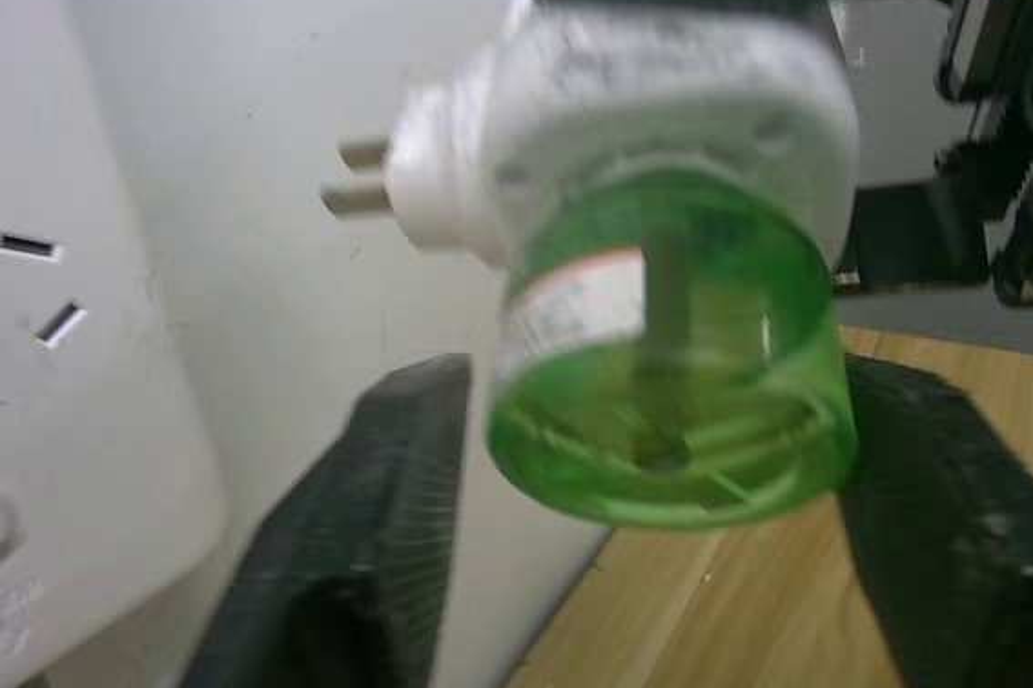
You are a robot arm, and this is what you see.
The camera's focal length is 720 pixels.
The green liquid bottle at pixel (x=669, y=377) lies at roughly 73 mm from the camera.
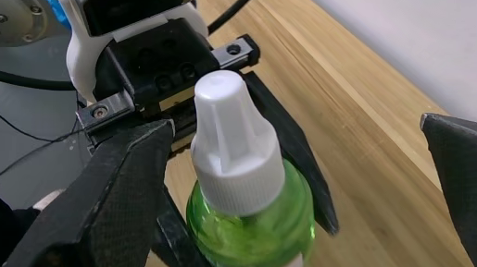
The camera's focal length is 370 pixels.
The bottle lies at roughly 100 mm from the camera.
